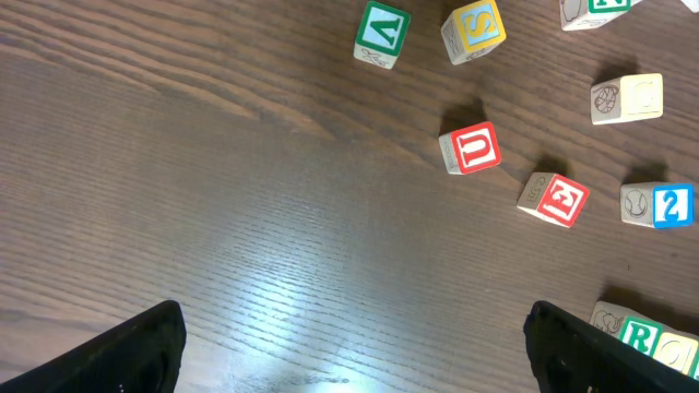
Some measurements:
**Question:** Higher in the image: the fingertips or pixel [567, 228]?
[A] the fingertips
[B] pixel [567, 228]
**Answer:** [B]

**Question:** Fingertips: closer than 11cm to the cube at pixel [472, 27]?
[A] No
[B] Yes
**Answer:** [A]

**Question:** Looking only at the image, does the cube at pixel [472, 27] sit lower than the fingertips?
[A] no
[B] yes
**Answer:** [A]

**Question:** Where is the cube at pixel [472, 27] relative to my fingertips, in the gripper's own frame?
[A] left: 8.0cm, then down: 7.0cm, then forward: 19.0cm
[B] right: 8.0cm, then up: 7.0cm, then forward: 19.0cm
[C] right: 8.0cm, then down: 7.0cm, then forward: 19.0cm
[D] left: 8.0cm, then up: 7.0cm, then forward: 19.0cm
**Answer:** [B]

